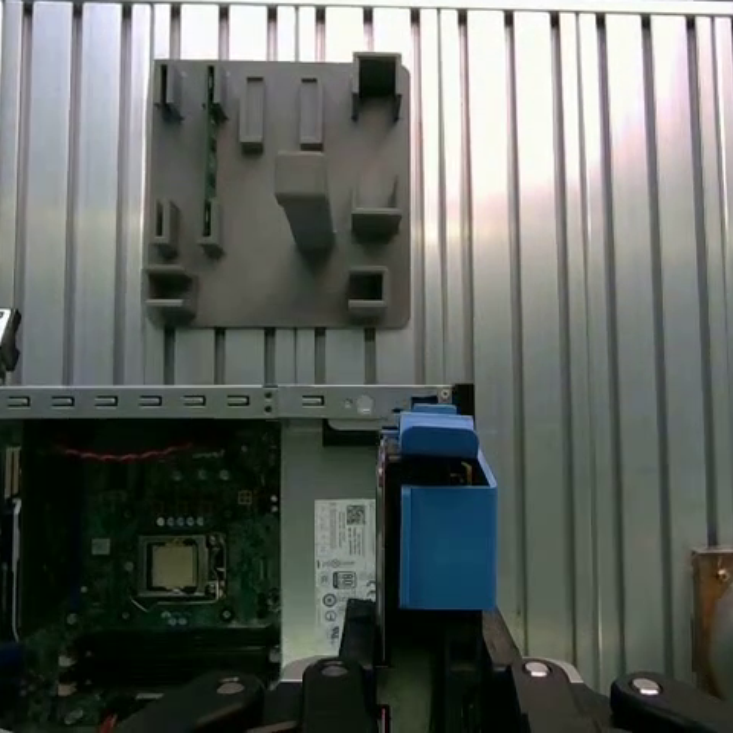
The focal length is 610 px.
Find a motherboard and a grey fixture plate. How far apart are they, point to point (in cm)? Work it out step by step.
Motherboard: at (121, 564), depth ≈ 44.7 cm
Grey fixture plate: at (246, 133), depth ≈ 47.2 cm
Difference in the image plane ≈ 34.2 cm
Depth difference = 47.2 - 44.7 = 2.5 cm
Distance = √(difference in the image plane² + depth difference²) = √(34.2² + 2.5²) = 34.3 cm
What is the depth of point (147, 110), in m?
0.485
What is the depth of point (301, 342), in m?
0.479
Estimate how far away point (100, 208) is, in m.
0.479
